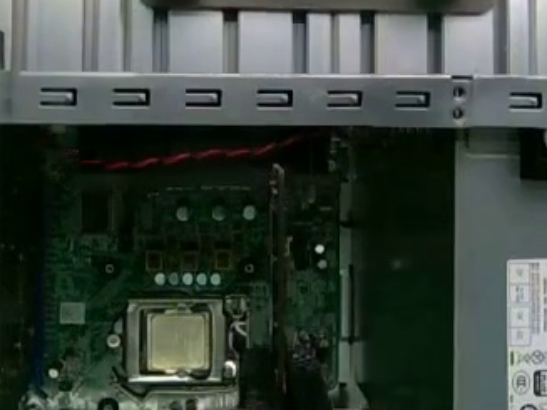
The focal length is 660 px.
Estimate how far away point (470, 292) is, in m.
0.224
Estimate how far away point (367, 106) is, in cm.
20.9
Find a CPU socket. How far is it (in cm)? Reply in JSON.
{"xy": [174, 337], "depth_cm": 35.1}
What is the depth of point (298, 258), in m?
0.361
